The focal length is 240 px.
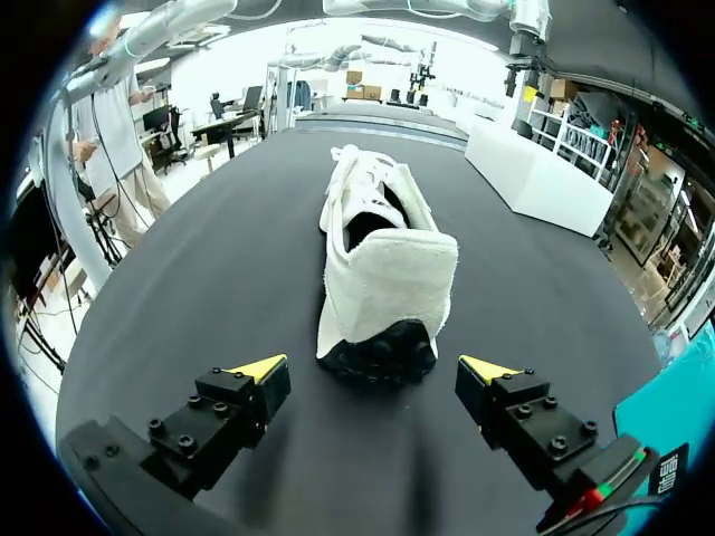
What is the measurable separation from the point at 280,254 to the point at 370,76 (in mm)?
4338

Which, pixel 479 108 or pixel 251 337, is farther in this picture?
pixel 479 108

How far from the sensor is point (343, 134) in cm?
70.3

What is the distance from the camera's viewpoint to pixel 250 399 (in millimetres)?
73

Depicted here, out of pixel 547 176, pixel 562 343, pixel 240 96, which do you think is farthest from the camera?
pixel 240 96

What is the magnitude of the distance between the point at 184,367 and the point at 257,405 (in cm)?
12.7

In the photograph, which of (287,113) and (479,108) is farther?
(479,108)

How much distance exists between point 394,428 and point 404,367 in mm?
46

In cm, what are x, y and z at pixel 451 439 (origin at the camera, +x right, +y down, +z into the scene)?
(5.5, 11.7, 13.0)

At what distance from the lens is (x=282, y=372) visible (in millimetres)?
105

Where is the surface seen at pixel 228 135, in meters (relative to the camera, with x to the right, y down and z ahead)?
(-1.078, -1.031, 1.260)

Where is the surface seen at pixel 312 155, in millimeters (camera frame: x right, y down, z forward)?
(-148, -285, 496)

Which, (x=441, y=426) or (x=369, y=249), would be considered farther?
(x=441, y=426)

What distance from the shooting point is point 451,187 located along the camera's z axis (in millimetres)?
444

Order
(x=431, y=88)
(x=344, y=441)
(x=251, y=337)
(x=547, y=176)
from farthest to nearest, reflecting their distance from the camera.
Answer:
(x=431, y=88) > (x=547, y=176) > (x=251, y=337) > (x=344, y=441)

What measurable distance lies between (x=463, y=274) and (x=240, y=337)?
235 millimetres

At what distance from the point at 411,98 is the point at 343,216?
3874mm

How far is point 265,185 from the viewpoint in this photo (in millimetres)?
365

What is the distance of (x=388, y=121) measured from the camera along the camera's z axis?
108.3 cm

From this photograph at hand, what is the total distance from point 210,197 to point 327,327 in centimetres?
35.7

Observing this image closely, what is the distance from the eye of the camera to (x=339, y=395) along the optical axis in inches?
5.85

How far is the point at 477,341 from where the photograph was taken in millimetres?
192

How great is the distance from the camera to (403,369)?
5.54 inches
